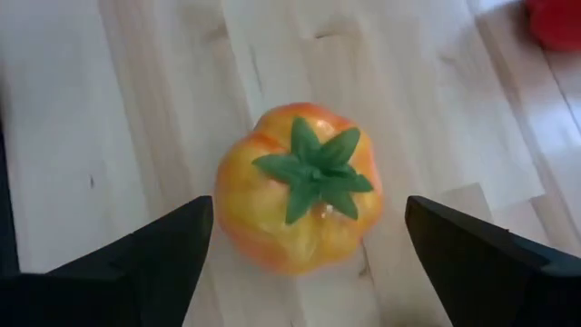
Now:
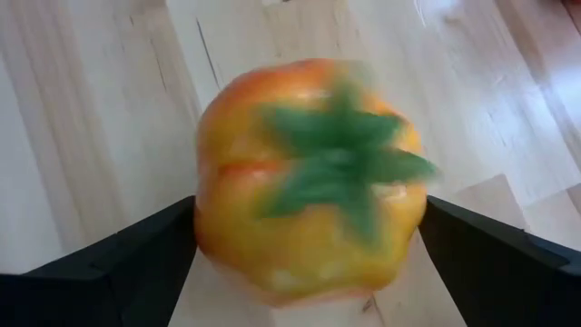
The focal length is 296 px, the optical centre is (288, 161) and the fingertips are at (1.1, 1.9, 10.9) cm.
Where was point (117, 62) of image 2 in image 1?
[191, 75]
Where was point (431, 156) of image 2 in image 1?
[421, 164]
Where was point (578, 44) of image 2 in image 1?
[552, 86]
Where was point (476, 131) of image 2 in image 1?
[458, 148]
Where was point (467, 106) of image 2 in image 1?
[453, 129]
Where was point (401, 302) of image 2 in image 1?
[388, 269]
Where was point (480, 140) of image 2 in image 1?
[462, 155]
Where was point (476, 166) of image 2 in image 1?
[458, 174]
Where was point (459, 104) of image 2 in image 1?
[448, 126]
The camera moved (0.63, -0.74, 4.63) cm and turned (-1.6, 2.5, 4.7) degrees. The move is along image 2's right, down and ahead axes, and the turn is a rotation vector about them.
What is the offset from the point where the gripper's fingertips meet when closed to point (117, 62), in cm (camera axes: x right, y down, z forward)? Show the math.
Match in image 1: (191, 75)
Lens distortion: small
Corrected for the turn = (191, 75) rotated by (1.6, -2.5, -4.7) degrees = (168, 74)
Shift in x = 168 − 117 = 51 px
Pixels from centre = 168 − 288 = -120 px
Depth = (focal length × move right − pixels from centre × move ahead) ÷ shift = (296 × 0.63 − (-120) × 4.63) ÷ 51 = (186.48 − (-555.6)) ÷ 51 = 742.08 ÷ 51 = 14.6 cm
Right of the camera = (x − centre x) × depth ÷ focal length = (117 − 288) × 14.6 ÷ 296 = -8.4 cm
Down from the camera = (y − centre y) × depth ÷ focal length = (62 − 161) × 14.6 ÷ 296 = -4.9 cm
Offset = (right, down, depth) − fingertips = (-8.4, -4.9, 14.6) − (1.1, 1.9, 10.9) = (-9.5, -6.8, 3.7) cm
Is that point where the fingertips would close? no
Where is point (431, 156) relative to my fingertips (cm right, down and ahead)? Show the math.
Match in image 1: (421, 164)
Lens distortion: small
Corrected for the turn = (421, 164) rotated by (1.6, -2.5, -4.7) degrees = (405, 146)
Shift in x = 405 − 431 = -26 px
Pixels from centre = 405 − 288 = 117 px
Depth = (focal length × move right − pixels from centre × move ahead) ÷ shift = (296 × 0.63 − 117 × 4.63) ÷ (-26) = (186.48 − 541.71) ÷ (-26) = -355.23 ÷ (-26) = 13.7 cm
Right of the camera = (x − centre x) × depth ÷ focal length = (431 − 288) × 13.7 ÷ 296 = 6.6 cm
Down from the camera = (y − centre y) × depth ÷ focal length = (156 − 161) × 13.7 ÷ 296 = -0.2 cm
Offset = (right, down, depth) − fingertips = (6.6, -0.2, 13.7) − (1.1, 1.9, 10.9) = (5.5, -2.1, 2.8) cm
Is that point where the fingertips would close? no
